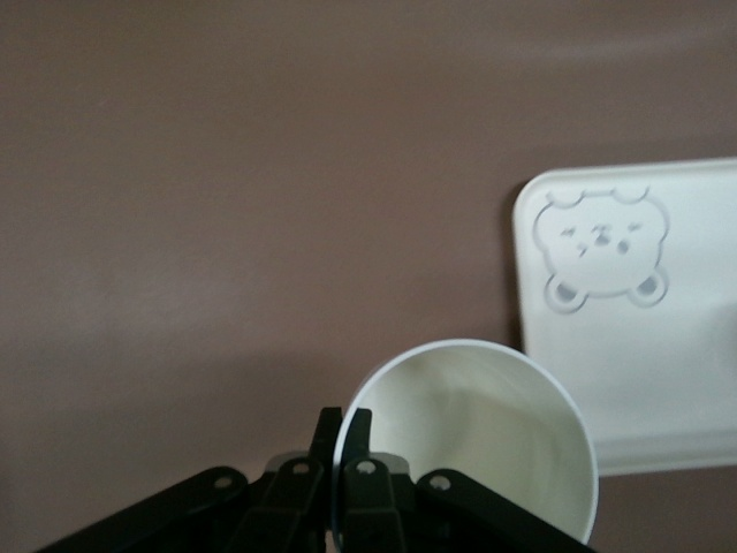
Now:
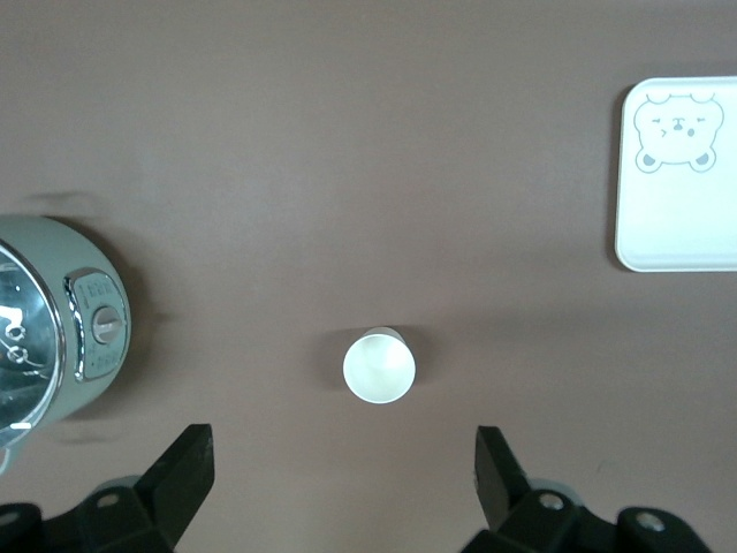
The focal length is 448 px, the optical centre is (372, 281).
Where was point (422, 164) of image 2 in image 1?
[205, 321]
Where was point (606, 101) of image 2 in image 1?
[488, 208]
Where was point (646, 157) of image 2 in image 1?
[561, 288]
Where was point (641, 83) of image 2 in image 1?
[537, 178]
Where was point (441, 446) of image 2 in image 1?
out of view
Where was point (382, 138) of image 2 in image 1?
[141, 284]
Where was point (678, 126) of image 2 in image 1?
[602, 239]
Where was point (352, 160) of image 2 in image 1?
[94, 322]
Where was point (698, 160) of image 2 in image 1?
[640, 289]
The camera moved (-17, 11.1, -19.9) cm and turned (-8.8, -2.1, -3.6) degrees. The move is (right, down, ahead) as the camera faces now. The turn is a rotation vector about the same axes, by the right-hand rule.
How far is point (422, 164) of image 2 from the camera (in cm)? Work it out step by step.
In image 1: (205, 321)
Lens distortion: small
Without the rotation = (205, 321) rotated by (8.8, 2.1, 3.6) degrees = (223, 242)
Shift in x = 223 − 422 = -199 px
Pixels from centre = 223 − 372 = -149 px
Depth = (focal length × move right − pixels from centre × move ahead) ÷ shift = (448 × (-17) − (-149) × (-19.9)) ÷ (-199) = (-7616 − 2965.1) ÷ (-199) = -10581.1 ÷ (-199) = 53.2 cm
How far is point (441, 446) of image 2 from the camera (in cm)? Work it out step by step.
In image 1: out of view, so can't triangulate
Depth ≈ 57.5 cm
